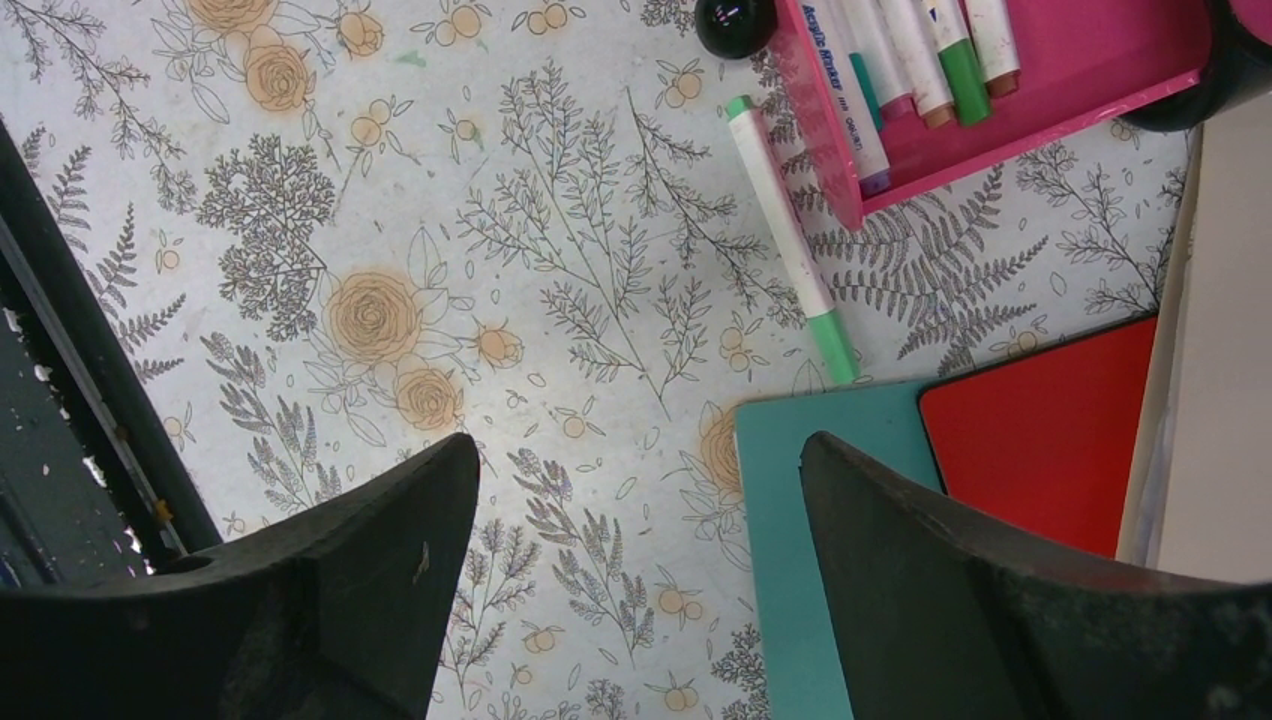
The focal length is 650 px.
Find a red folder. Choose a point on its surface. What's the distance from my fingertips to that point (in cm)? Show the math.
Where the fingertips would meet: pixel (638, 447), depth ≈ 14.9 cm
Red folder: pixel (1031, 423), depth ≈ 26.5 cm
Forward = object depth - fingertip depth = 26.5 - 14.9 = 11.6 cm
Right of the fingertips ≈ 16.1 cm
Down from the fingertips ≈ 0.5 cm
Total distance = √(forward² + right² + down²) = √(11.6² + 16.1² + 0.5²) = 19.8 cm
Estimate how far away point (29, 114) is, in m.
0.27
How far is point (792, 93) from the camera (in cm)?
25.0
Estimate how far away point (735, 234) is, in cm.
27.0
